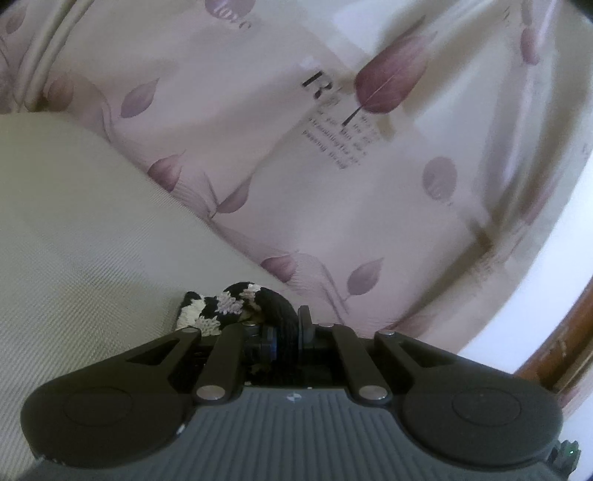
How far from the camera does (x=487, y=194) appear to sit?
16.79 inches

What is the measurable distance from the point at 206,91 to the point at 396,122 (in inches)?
11.64

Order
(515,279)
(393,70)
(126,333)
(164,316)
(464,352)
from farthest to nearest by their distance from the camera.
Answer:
(464,352) → (515,279) → (393,70) → (164,316) → (126,333)

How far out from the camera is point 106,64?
300 millimetres

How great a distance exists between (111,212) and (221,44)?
0.995ft

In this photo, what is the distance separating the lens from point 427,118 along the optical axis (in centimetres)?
35.9

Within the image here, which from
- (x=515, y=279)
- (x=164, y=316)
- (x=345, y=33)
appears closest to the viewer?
(x=164, y=316)

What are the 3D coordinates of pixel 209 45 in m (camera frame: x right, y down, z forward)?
(-0.131, -0.321, 0.332)

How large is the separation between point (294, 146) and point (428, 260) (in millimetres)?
331

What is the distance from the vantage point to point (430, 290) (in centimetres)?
50.3

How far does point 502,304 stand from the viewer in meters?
0.515

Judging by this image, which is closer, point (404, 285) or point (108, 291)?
point (108, 291)

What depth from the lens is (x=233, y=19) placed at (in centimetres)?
31.2

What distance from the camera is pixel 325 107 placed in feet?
1.107

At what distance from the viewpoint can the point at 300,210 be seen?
0.420 metres

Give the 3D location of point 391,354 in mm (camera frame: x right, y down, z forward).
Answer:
(31, 34, 78)

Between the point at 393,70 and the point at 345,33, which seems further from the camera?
the point at 345,33

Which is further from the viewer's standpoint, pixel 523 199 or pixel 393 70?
pixel 523 199

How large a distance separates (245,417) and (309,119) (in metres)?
0.378

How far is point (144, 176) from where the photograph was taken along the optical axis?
394 millimetres

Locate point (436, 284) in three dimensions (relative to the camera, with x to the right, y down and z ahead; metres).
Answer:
(0.296, 0.076, 0.498)

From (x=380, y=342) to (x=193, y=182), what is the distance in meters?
0.400

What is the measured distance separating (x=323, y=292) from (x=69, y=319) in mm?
421
